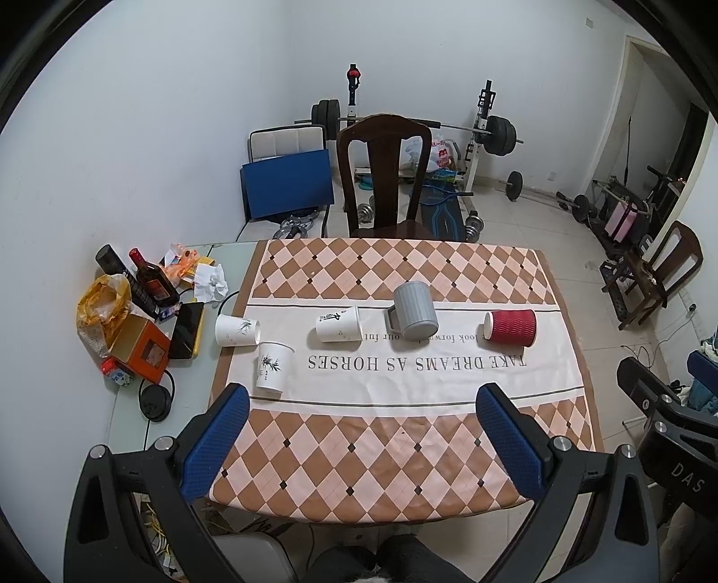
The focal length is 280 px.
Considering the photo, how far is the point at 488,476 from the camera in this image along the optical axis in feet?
1.313

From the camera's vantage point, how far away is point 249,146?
118.1cm

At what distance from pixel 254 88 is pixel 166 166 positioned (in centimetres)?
84.4

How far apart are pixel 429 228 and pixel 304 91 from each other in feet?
4.821

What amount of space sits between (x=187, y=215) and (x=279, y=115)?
122.4 centimetres

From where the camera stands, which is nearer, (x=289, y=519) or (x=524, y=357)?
(x=289, y=519)

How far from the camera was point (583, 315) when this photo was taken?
4.765 feet

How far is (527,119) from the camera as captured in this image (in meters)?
1.683

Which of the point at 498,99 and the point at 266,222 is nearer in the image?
the point at 266,222

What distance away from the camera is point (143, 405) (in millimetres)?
440

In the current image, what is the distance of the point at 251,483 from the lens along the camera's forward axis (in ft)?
1.296

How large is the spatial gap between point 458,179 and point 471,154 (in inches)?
10.08

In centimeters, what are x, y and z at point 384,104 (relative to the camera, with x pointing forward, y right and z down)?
(176.6, 18.9, -157.8)

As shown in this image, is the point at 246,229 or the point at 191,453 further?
the point at 246,229

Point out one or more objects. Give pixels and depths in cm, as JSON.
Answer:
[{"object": "orange box", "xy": [142, 350], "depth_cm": 44.2}, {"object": "red cap", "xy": [135, 255], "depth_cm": 47.8}]

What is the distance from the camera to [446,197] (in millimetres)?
1838

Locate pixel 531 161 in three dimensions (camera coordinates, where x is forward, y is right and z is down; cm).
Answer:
(203.6, 165.6, -138.4)

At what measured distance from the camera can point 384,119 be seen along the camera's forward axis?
0.945 meters
